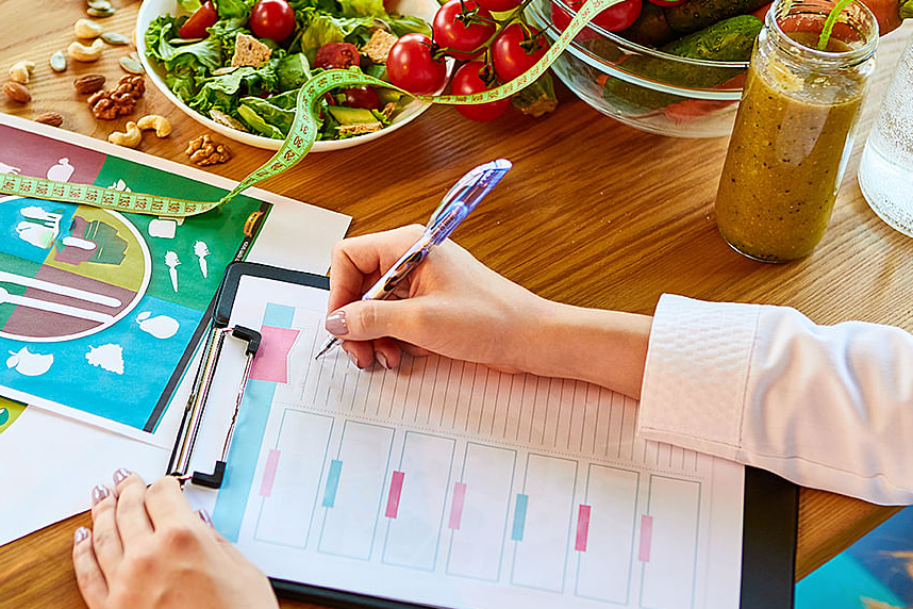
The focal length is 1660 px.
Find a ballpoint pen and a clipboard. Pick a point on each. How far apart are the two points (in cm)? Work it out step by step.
Ballpoint pen: at (436, 230), depth ≈ 82.0 cm
Clipboard: at (756, 540), depth ≈ 77.1 cm
Offset across the image ≈ 20.6 cm
Depth offset = 82.0 - 77.1 = 4.9 cm
Total distance = sqrt(offset across the image^2 + depth offset^2) = sqrt(20.6^2 + 4.9^2) = 21.2 cm
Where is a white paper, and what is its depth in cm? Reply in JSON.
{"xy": [468, 490], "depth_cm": 77.9}
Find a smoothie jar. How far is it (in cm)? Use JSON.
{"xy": [795, 127], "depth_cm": 82.6}
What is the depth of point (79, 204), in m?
0.908
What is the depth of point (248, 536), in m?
0.761
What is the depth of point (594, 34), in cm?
90.3
